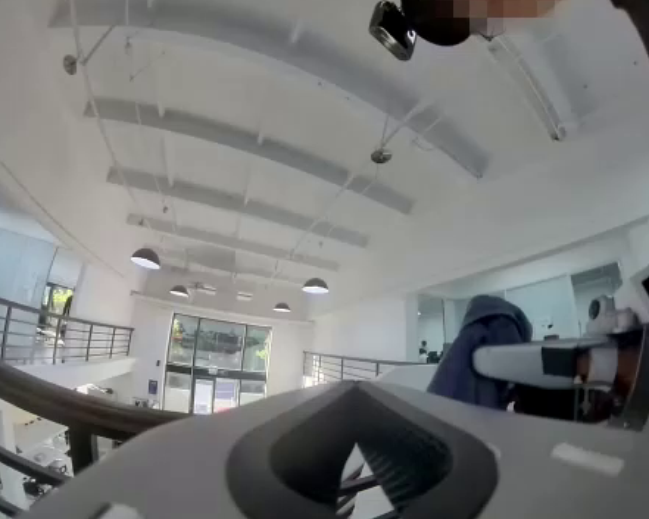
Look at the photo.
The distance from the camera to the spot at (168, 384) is 588 cm.
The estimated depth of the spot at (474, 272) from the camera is 244 cm.
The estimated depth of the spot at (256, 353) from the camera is 721 cm.
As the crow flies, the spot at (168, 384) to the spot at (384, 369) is 672 cm.
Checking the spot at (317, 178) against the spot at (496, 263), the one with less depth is the spot at (496, 263).
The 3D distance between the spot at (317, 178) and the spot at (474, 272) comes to 252 cm.
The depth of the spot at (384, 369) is 376 cm.
